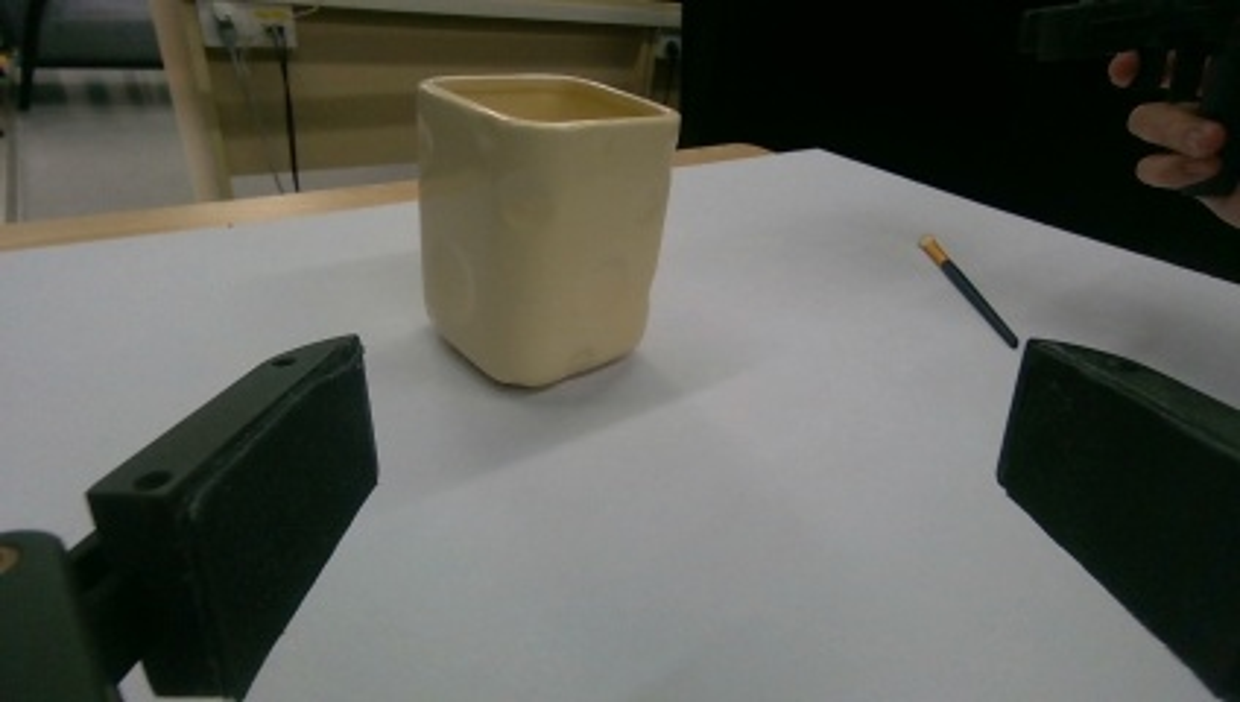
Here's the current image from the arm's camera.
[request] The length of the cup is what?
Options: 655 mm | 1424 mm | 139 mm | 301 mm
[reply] 139 mm
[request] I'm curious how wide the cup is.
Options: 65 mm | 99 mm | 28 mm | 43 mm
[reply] 99 mm
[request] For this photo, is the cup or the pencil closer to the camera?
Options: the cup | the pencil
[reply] the cup
